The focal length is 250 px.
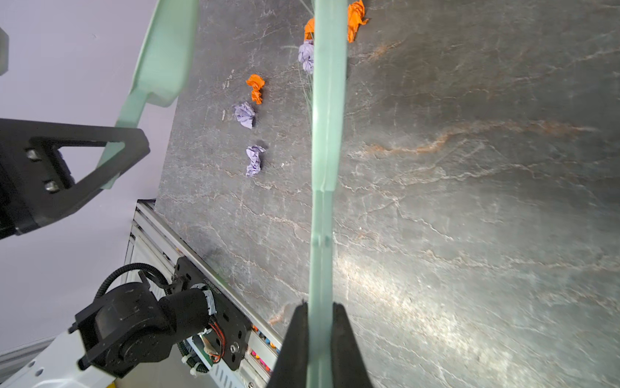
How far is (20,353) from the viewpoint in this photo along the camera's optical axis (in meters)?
0.53

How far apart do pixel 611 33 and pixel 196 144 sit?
0.52 metres

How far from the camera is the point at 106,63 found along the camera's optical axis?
18.40 inches

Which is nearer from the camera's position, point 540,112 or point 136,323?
point 540,112

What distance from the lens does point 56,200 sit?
0.596 feet

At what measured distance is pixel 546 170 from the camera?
0.598 ft

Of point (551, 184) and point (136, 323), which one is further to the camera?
point (136, 323)

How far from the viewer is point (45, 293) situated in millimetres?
542

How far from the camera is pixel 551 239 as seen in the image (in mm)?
181

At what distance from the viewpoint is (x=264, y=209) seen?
1.172 ft

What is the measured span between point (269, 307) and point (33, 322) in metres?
0.55

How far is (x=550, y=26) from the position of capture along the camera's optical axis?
0.589 ft

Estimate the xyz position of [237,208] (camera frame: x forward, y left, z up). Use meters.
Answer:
(0.391, 0.111, -0.020)

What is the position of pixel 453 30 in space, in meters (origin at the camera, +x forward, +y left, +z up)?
(0.219, -0.133, 0.142)

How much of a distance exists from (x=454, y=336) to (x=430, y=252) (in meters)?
0.07

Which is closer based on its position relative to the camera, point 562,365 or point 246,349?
point 562,365

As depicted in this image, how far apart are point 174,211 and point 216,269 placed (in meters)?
0.16

